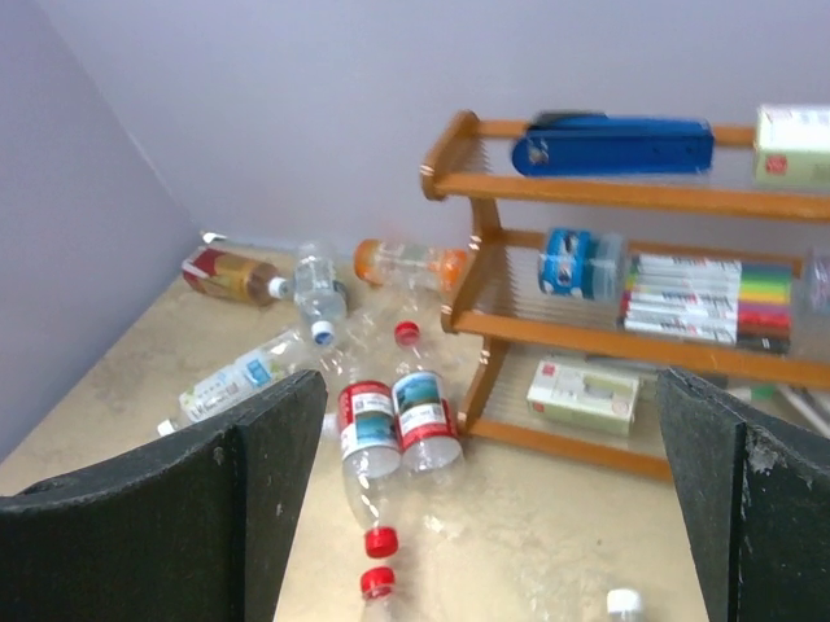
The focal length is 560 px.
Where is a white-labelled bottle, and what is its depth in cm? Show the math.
Pixel: (318, 292)
Opposite edges: (295, 298), (342, 287)
Apparent size = √((342 - 295)² + (298 - 287)²) = 48 px
Physical size ≈ 6.4 cm
Depth = focal length × physical size / apparent size = 560 × 6.4 / 48 = 74.7 cm
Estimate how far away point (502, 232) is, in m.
0.601
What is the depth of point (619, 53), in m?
0.519
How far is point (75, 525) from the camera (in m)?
0.061
